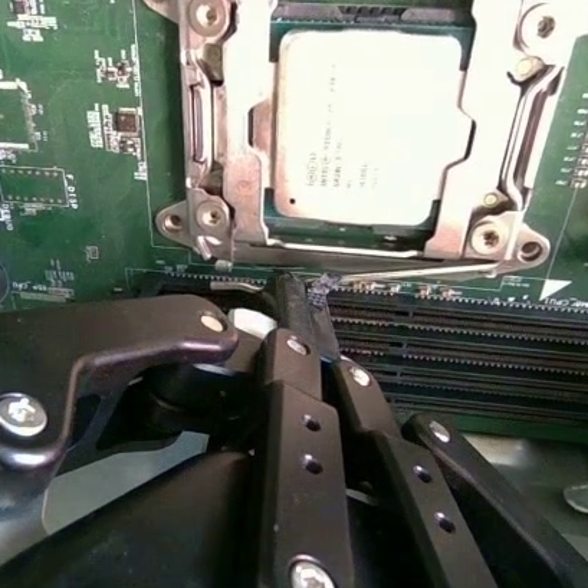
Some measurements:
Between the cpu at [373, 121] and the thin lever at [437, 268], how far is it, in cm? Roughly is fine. 4 cm.
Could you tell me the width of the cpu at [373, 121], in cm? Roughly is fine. 4 cm.
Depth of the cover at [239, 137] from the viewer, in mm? 135 mm.
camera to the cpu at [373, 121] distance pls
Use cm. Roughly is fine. 13 cm.
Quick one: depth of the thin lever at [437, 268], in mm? 146 mm.
